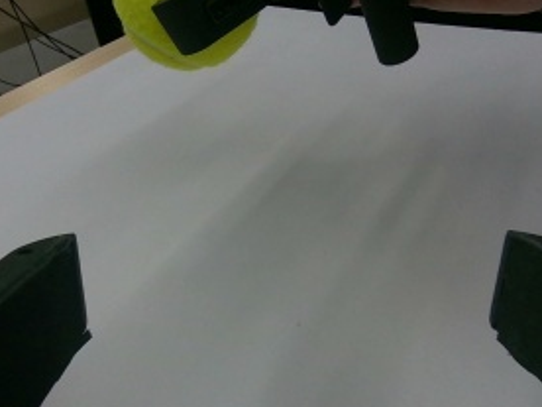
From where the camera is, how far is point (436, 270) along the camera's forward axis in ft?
0.799

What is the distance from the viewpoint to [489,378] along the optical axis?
0.635ft

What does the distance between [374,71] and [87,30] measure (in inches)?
47.52

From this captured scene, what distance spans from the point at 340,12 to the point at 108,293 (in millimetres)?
193

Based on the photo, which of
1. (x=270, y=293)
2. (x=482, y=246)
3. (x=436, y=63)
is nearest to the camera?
(x=270, y=293)

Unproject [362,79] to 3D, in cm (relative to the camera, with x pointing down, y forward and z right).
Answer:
(-12.3, 43.2, 9.0)

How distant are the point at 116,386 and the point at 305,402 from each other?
0.290ft

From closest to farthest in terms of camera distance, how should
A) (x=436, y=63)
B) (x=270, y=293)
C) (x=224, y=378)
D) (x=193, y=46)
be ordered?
(x=193, y=46), (x=224, y=378), (x=270, y=293), (x=436, y=63)

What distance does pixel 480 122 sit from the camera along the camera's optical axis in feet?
1.189

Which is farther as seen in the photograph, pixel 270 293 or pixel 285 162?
pixel 285 162

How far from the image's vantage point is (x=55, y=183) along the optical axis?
1.055 ft

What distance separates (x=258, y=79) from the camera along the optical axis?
0.443 meters

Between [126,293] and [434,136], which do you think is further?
[434,136]

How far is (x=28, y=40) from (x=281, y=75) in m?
1.146

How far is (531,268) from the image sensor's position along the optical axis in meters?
0.086

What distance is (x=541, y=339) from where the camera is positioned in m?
0.084

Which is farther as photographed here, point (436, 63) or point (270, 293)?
point (436, 63)

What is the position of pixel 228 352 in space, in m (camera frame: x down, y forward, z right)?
(0.073, 0.207, -0.021)

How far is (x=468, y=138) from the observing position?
345mm

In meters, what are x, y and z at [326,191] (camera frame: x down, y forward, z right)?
(-0.008, 0.300, 0.039)

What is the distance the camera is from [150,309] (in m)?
0.228

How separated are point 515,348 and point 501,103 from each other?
13.83 inches

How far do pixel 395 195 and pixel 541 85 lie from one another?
225 mm
